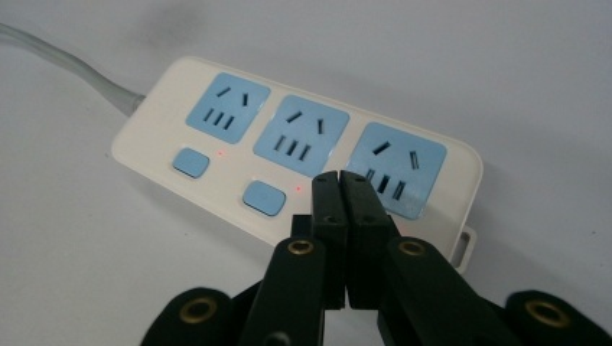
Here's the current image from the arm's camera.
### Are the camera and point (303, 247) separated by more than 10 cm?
no

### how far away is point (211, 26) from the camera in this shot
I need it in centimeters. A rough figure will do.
I'd say 22 cm.

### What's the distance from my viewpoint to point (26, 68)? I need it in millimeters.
Approximately 248 mm.

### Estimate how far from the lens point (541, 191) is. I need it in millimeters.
I'd say 138 mm.

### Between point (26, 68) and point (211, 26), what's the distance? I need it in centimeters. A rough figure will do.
Estimated: 16 cm.

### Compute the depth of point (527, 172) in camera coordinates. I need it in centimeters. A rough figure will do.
Its depth is about 14 cm.

